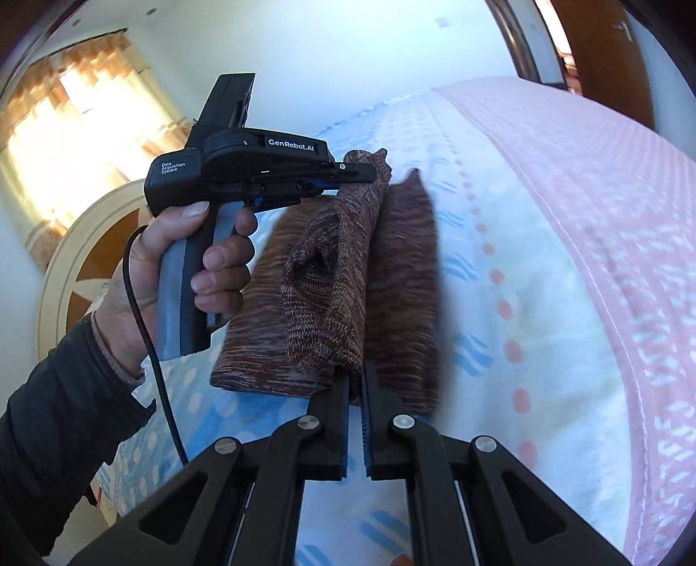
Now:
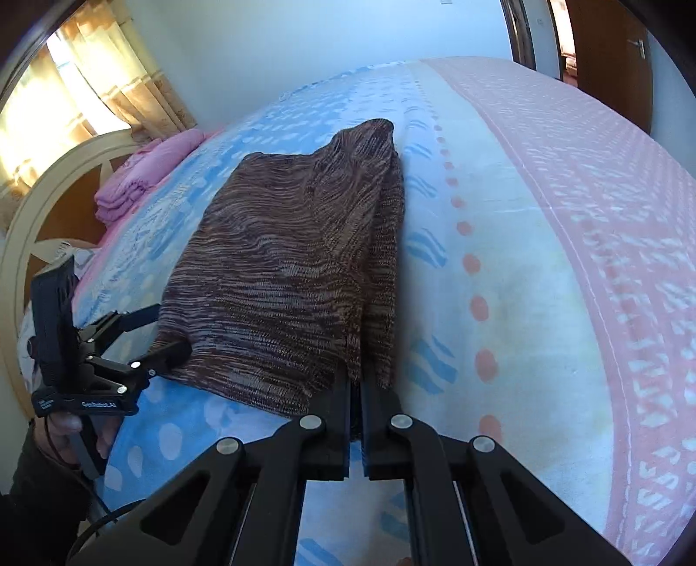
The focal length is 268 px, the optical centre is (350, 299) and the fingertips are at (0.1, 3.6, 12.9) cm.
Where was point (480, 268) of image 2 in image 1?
[504, 279]
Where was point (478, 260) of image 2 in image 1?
[502, 272]
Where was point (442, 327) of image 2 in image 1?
[478, 327]
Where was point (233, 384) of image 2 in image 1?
[295, 383]
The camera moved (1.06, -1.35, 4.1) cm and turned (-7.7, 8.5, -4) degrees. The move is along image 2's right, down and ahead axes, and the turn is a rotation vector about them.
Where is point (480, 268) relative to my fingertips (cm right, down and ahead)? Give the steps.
Match in image 1: (504, 279)
Lens distortion: too large to triangulate
Estimated depth ≈ 14.6 cm
Right of the camera ≈ 7.7 cm
Down from the camera ≈ -1.8 cm
Offset = (right, down, depth) - fingertips = (7.7, -1.8, 14.6) - (0.1, 3.6, 12.9) = (7.6, -5.4, 1.7) cm
Is that point where the fingertips would close? no
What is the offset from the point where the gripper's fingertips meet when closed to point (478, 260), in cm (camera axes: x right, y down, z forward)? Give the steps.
Match in image 1: (502, 272)
Lens distortion: too large to triangulate
Estimated depth ≈ 14.9 cm
Right of the camera ≈ 7.8 cm
Down from the camera ≈ -2.4 cm
Offset = (right, down, depth) - fingertips = (7.8, -2.4, 14.9) - (0.1, 3.6, 12.9) = (7.7, -6.0, 2.0) cm
Is that point where the fingertips would close? no
